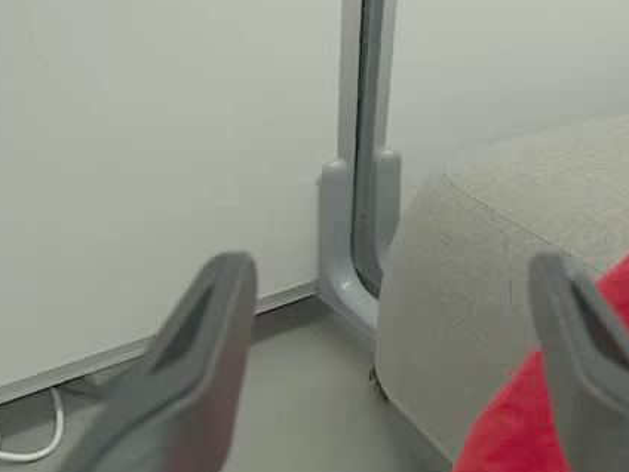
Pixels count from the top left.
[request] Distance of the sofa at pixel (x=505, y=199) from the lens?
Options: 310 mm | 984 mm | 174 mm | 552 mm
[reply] 552 mm
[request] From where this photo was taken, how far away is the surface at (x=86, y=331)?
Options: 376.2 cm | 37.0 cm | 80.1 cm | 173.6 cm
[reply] 80.1 cm
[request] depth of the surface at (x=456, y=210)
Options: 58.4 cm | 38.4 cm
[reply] 58.4 cm
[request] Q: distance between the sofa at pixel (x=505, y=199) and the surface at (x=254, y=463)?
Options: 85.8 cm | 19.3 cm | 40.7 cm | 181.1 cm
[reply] 40.7 cm
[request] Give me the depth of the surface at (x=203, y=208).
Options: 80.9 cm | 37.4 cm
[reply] 80.9 cm
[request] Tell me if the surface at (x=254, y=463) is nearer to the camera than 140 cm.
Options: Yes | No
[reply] Yes
